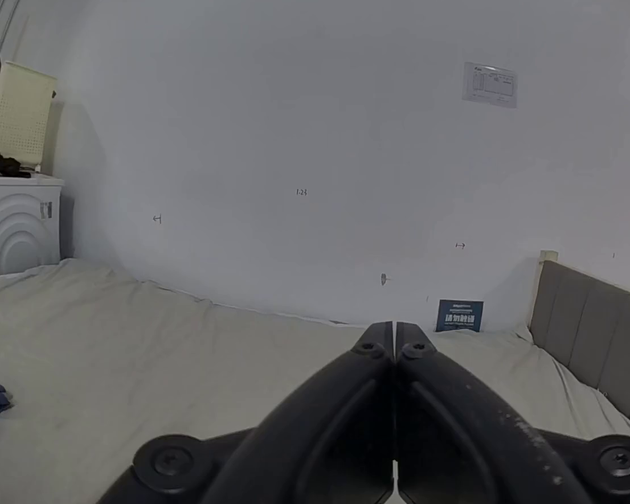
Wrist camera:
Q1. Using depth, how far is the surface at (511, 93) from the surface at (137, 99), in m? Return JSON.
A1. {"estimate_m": 1.639}

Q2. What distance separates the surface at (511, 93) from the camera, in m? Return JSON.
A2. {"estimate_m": 0.956}

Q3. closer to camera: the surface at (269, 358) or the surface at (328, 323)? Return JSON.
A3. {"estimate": "surface at (269, 358)"}

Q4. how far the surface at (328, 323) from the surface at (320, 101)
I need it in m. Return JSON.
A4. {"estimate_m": 0.825}

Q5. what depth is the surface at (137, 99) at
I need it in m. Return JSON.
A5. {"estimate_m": 1.282}

